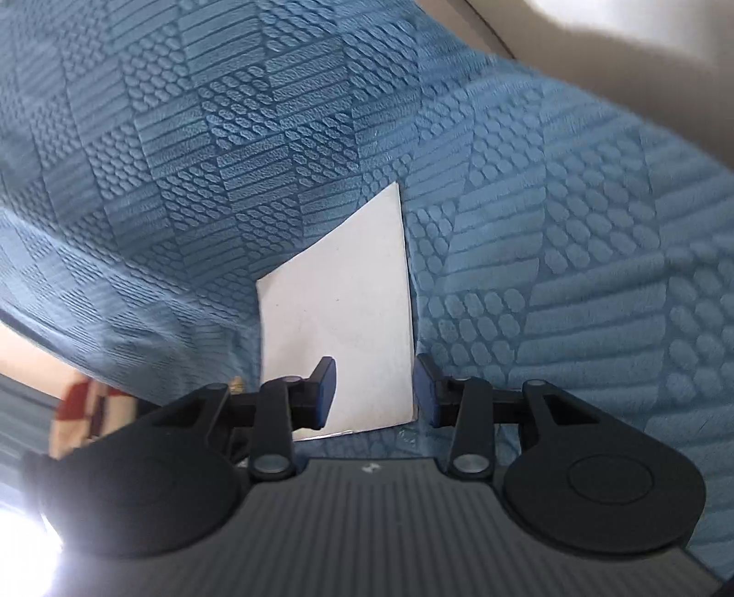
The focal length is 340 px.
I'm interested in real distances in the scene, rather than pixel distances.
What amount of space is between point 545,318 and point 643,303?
43 millimetres

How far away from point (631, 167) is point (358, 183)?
0.707 ft

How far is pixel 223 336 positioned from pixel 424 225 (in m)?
0.328

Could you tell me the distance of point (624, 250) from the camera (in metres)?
0.108

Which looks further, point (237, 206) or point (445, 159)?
point (237, 206)

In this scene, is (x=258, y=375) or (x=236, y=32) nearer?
(x=236, y=32)

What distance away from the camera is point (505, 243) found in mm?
157

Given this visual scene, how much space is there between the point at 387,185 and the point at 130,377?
1.787 feet

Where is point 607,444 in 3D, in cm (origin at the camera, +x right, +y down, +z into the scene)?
(4.9, 3.3, 5.3)

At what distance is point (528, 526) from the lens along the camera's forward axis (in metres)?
0.039

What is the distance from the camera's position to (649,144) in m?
0.106

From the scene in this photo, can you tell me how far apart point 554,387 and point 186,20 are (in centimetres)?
30.3

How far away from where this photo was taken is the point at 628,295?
102 mm

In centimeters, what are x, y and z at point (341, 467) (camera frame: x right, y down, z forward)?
(-0.6, 3.4, 5.6)

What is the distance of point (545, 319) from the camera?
12.8 cm

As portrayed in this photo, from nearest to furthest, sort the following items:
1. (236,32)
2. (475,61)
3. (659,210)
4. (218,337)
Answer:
(659,210), (236,32), (475,61), (218,337)

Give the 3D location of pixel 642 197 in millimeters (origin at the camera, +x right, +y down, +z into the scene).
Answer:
(114, -37, 106)

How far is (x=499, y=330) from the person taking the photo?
0.473 ft

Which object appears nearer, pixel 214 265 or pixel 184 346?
pixel 214 265

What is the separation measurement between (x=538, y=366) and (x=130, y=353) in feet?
1.855

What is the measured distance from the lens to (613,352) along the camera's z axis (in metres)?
0.101

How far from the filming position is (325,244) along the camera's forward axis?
0.289 m

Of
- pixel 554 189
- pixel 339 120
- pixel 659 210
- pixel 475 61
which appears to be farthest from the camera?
pixel 339 120
